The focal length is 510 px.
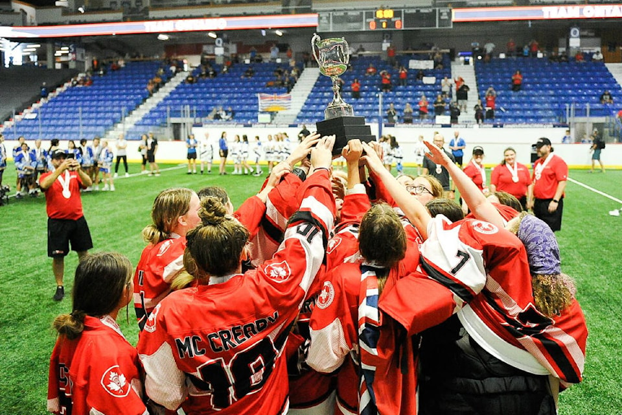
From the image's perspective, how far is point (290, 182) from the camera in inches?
107

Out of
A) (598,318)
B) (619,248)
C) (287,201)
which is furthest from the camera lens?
(619,248)

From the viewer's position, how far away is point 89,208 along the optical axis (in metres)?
12.7

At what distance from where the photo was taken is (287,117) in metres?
27.3

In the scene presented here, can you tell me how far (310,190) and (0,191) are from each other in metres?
14.1

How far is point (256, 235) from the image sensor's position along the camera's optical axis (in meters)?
2.74

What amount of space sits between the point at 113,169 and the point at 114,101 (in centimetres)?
1165

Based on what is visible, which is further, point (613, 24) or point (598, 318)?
point (613, 24)

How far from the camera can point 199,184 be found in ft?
56.4

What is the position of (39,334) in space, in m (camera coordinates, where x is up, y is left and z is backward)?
(-1.32, 2.81, -5.27)

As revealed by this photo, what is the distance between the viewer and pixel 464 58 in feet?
104

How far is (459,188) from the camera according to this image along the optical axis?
110 inches

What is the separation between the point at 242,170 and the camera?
21484 millimetres

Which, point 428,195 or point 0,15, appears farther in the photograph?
point 0,15

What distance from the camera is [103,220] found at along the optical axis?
36.8 feet

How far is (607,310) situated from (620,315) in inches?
6.4

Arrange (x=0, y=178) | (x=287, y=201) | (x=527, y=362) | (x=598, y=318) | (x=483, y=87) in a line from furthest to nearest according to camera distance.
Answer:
(x=483, y=87), (x=0, y=178), (x=598, y=318), (x=287, y=201), (x=527, y=362)

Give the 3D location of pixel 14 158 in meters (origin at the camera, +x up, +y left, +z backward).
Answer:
(1.44, 8.70, -14.94)

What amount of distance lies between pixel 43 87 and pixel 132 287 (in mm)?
37457

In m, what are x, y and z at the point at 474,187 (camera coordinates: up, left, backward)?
(0.11, -0.88, -2.74)

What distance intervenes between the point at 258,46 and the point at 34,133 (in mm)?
16062

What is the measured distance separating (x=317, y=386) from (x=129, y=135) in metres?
27.3

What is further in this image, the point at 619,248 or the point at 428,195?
the point at 619,248
